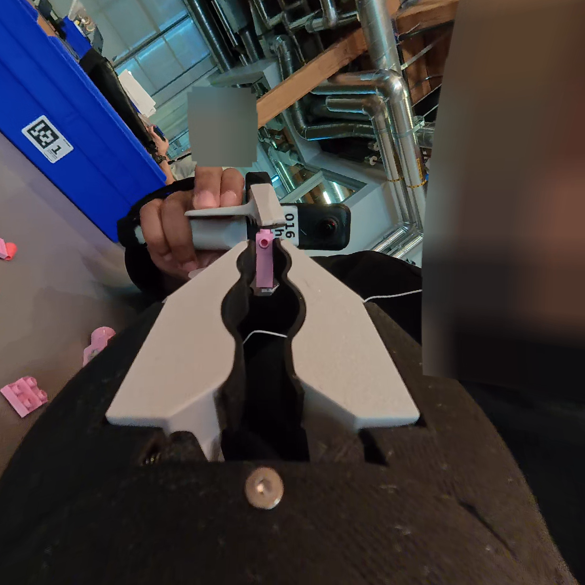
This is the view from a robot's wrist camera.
### please estimate depth for the surface at [367, 228]
Round it. Answer in a sentence.
The camera is 139 inches from the surface at [367, 228].

### please estimate depth for the blue bin located at [12, 84]
Round it. Answer in a sentence.
The camera is 11 inches from the blue bin located at [12, 84].

### please estimate depth for the surface at [348, 154]
Round it. Answer in a sentence.
The camera is 159 inches from the surface at [348, 154].

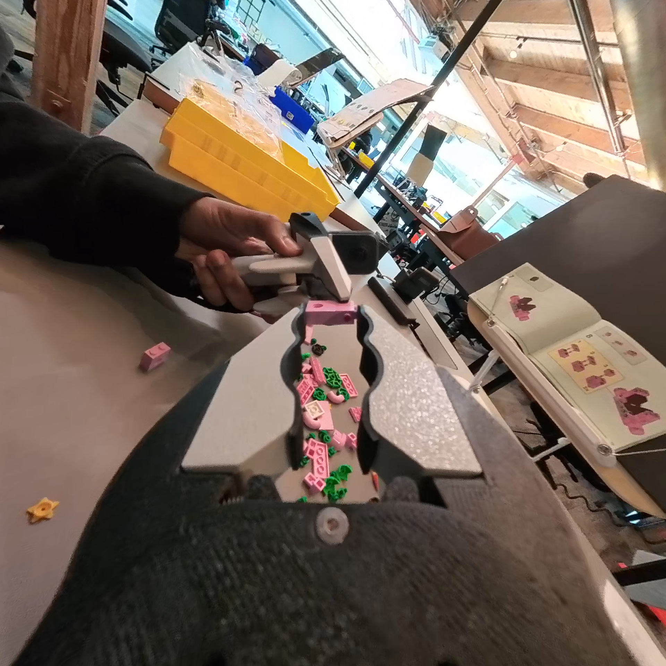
### please estimate depth for the open instruction booklet located at [576, 360]
Round it. Answer in a sentence.
The camera is 14 inches from the open instruction booklet located at [576, 360].

### please estimate depth for the grey table located at [72, 360]
Round it. Answer in a sentence.
The camera is 7 inches from the grey table located at [72, 360].

### please estimate depth for the pink brick located at [326, 314]
Round it. Answer in a sentence.
The camera is 6 inches from the pink brick located at [326, 314].

